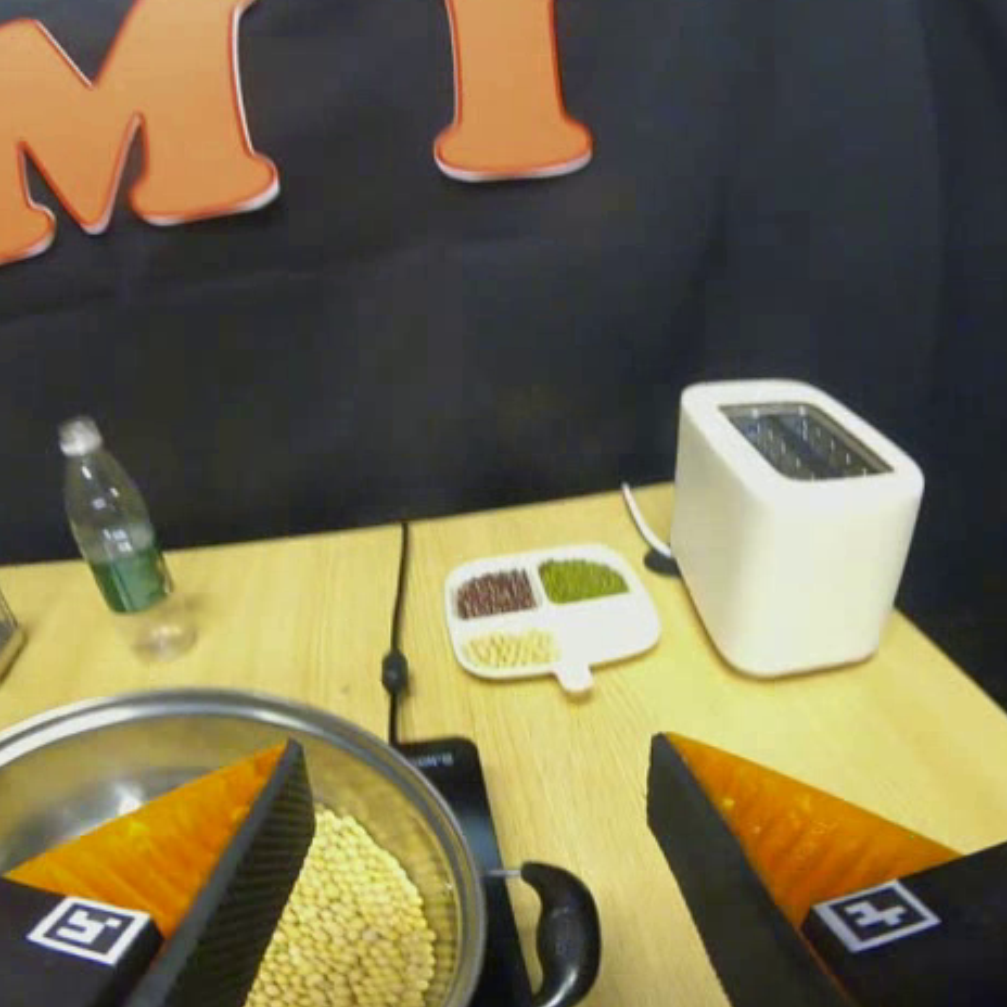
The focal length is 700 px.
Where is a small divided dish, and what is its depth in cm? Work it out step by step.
Pixel: (524, 628)
Edges: (451, 637), (654, 606)
Span in pixels = √((654 − 451)² + (637 − 606)²) = 205 px
Physical span ≈ 16.5 cm
Distance from the camera = focal length × physical span ÷ span in pixels = 700 × 16.5 ÷ 205 = 56.3 cm
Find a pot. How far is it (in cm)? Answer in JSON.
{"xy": [90, 758], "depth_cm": 29.0}
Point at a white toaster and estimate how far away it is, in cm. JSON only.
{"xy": [795, 487], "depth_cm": 38.7}
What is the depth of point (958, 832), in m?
0.27
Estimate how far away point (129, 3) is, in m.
0.52
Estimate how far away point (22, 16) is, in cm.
49.3
